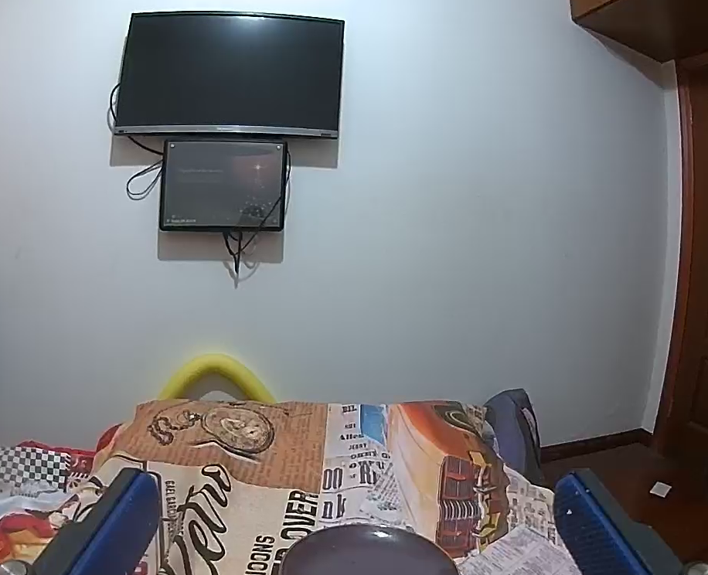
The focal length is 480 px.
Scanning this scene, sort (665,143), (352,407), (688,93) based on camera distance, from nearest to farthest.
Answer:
(352,407) < (688,93) < (665,143)

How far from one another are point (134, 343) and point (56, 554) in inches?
60.65

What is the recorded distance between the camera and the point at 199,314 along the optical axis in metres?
1.504

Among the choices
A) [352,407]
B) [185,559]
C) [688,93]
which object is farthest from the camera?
[688,93]

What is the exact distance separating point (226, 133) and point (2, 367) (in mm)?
1115

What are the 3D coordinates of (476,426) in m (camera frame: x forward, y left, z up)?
(0.869, -0.237, -0.266)

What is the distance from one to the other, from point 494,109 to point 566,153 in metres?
0.387

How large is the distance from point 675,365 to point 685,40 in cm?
159.6

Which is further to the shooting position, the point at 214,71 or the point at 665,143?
the point at 665,143

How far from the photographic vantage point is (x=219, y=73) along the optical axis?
1.376 meters

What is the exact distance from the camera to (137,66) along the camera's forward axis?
1.302m

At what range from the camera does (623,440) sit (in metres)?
2.089

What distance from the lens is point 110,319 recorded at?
4.668 ft

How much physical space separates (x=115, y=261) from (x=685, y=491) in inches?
96.50

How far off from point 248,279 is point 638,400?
2.004 metres

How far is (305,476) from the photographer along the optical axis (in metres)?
0.686

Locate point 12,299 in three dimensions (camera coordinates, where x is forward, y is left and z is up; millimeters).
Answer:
(1315, 1156, -9)

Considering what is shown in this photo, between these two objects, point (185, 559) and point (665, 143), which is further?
point (665, 143)

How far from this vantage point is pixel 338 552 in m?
0.484

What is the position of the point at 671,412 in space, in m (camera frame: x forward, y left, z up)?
(1.947, -1.600, -0.586)

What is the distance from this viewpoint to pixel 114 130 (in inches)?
51.75

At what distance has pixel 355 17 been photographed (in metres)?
1.536

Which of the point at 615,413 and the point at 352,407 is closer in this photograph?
the point at 352,407
